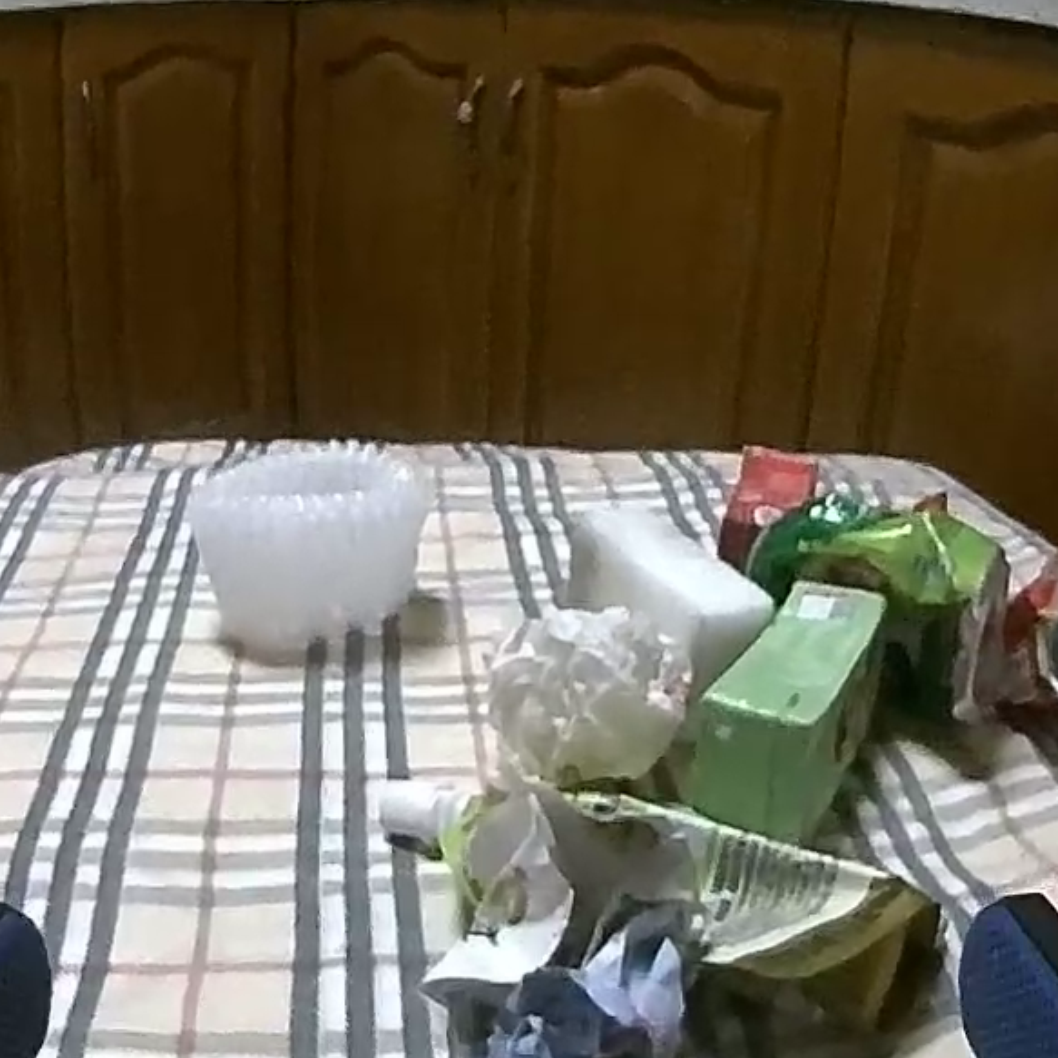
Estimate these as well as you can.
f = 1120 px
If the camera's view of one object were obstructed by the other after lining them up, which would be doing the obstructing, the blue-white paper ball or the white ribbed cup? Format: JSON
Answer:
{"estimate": "the blue-white paper ball"}
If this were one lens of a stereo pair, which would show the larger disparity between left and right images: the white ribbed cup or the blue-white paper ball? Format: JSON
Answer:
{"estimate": "the blue-white paper ball"}
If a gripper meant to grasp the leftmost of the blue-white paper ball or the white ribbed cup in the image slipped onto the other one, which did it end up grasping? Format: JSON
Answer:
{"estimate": "the blue-white paper ball"}
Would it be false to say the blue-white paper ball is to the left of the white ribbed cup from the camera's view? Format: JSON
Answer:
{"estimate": "yes"}
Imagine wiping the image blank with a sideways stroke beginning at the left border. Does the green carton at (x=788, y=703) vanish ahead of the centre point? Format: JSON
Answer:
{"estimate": "no"}
